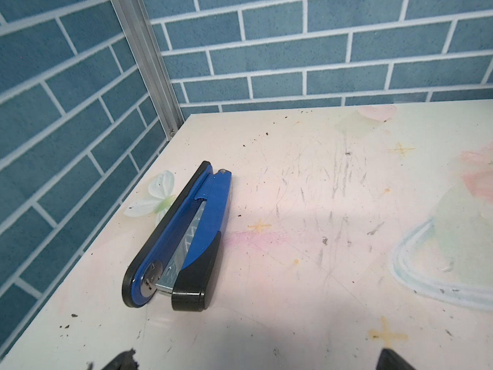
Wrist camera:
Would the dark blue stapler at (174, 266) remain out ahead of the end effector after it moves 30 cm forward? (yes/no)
No

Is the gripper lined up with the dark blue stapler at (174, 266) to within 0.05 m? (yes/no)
No

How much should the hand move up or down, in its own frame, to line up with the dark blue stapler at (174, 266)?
4.6 cm down

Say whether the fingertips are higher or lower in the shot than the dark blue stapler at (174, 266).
Lower

